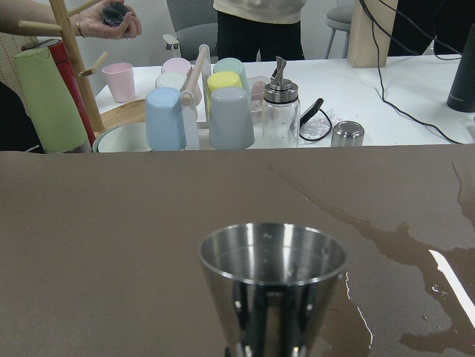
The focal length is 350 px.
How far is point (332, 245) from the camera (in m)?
0.218
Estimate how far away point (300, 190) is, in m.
0.414
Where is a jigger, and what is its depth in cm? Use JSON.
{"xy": [283, 293], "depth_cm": 16.6}
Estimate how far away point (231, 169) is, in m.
0.453
